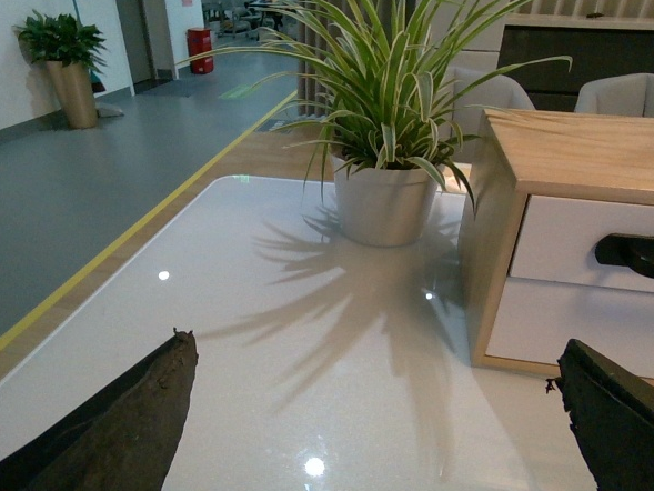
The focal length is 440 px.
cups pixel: not in view
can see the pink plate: false
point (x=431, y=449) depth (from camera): 38.3 cm
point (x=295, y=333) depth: 51.4 cm
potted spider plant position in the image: (x=386, y=196)
